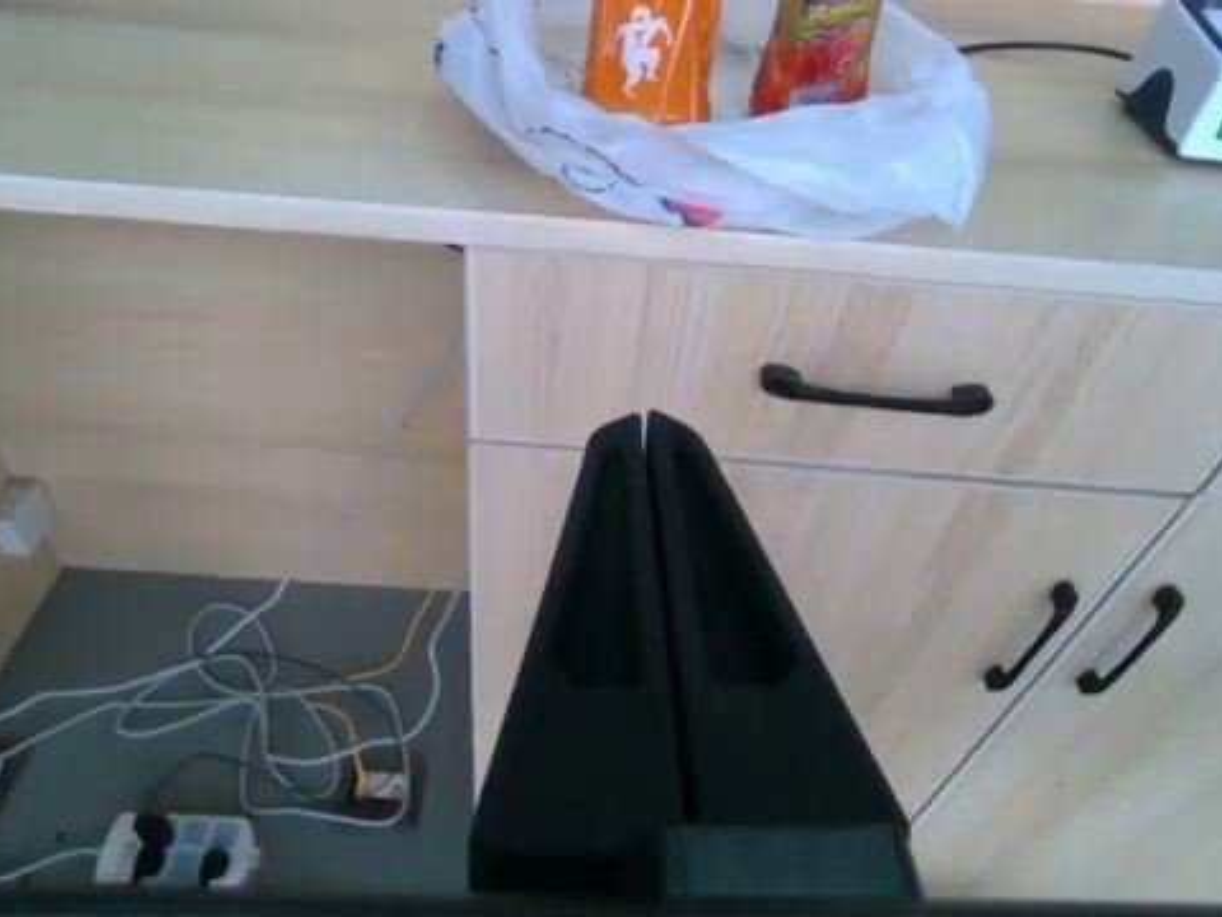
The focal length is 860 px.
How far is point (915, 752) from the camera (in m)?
0.773
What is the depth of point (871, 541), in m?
0.573
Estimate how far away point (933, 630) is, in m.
0.642
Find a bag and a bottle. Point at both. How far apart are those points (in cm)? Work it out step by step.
Bag: pixel (821, 169), depth ≈ 35.0 cm
Bottle: pixel (821, 47), depth ≈ 45.4 cm
Offset across the image ≈ 10.6 cm
Depth offset = 45.4 - 35.0 = 10.4 cm
Straight-line distance = sqrt(offset across the image^2 + depth offset^2) = sqrt(10.6^2 + 10.4^2) = 14.8 cm
